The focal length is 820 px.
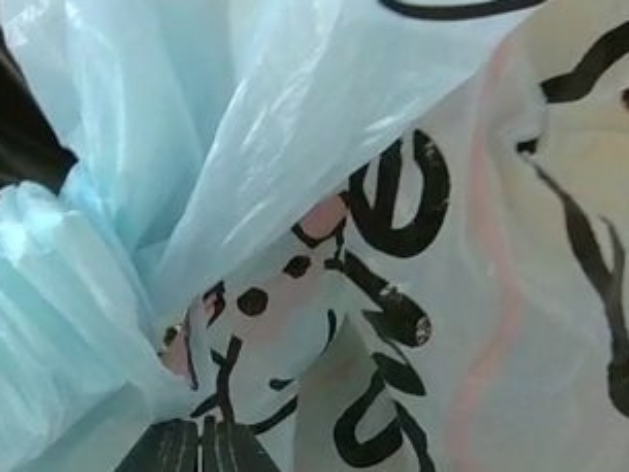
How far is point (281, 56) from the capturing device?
137mm

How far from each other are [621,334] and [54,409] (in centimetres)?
13.4

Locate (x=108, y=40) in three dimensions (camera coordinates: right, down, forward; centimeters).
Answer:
(-3.5, -3.3, 13.6)

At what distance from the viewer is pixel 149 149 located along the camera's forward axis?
13.9 cm

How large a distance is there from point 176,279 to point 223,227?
0.039 ft

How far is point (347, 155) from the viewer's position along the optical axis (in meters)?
0.142

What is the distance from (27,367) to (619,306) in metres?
0.138

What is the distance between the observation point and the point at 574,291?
195mm

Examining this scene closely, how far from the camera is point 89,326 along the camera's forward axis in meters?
0.127

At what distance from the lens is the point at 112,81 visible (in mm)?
136

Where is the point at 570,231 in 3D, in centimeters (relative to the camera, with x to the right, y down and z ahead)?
(5.8, 0.0, 19.8)

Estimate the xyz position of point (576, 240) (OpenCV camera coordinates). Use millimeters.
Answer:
(60, 2, 198)

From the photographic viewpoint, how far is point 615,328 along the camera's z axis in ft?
0.651

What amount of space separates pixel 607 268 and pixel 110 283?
0.404 ft

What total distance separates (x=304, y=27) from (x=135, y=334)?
0.185ft

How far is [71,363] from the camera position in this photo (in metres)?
0.129

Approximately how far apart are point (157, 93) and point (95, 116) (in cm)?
1.1

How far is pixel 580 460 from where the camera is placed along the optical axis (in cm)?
19.9
